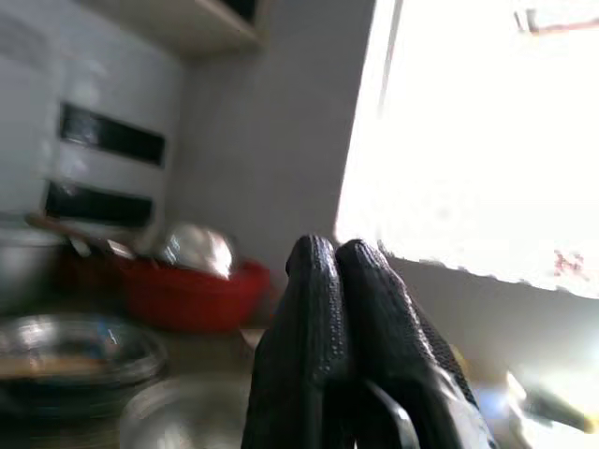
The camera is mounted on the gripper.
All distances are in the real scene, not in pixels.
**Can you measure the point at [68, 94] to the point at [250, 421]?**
41.1 in

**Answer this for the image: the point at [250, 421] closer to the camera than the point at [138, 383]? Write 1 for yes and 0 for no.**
1

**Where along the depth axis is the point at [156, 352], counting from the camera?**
15.8 in

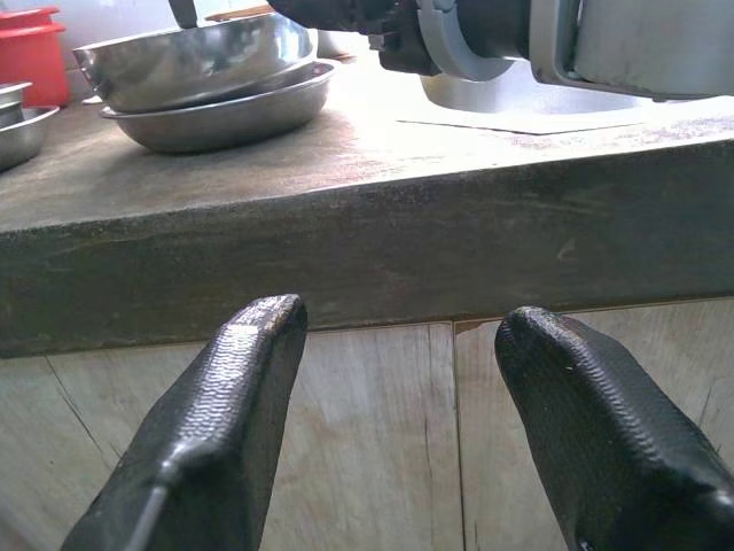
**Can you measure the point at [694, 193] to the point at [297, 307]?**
7.7 in

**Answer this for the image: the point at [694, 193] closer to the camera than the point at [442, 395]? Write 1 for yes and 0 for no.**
1

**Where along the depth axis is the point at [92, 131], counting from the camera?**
17.0 in

